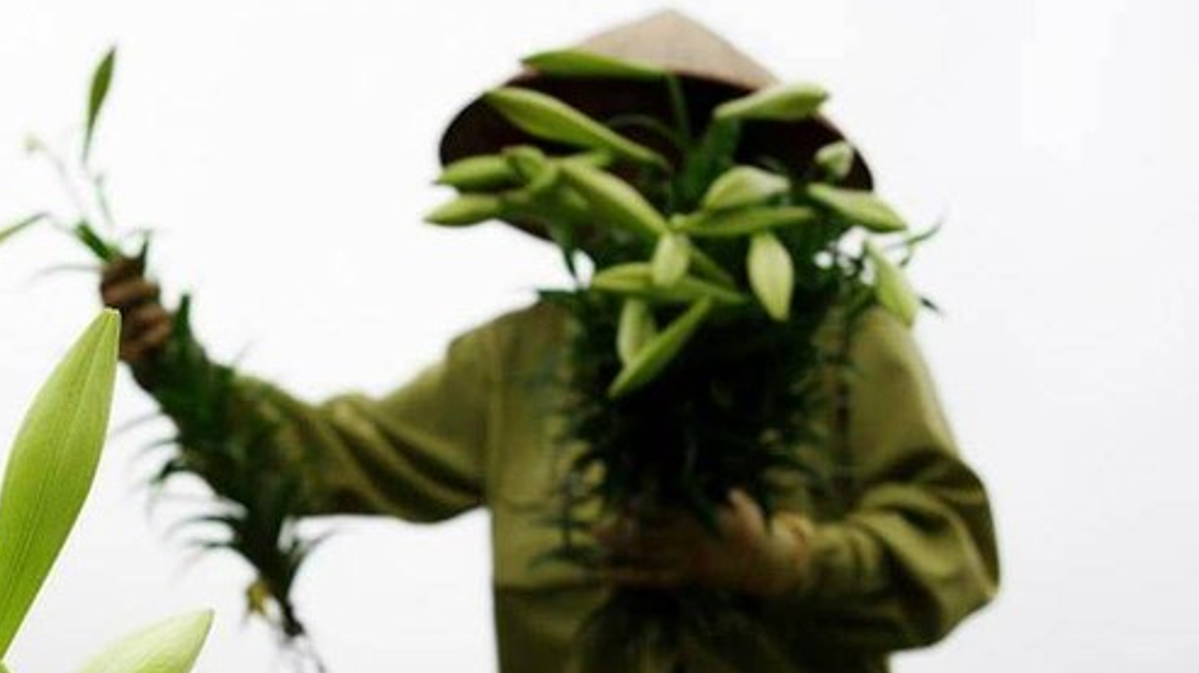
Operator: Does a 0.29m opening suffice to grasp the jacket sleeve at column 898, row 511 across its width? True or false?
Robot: True
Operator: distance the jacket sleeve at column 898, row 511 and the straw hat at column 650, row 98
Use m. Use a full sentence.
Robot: The 3D distance between the jacket sleeve at column 898, row 511 and the straw hat at column 650, row 98 comes to 0.51m.
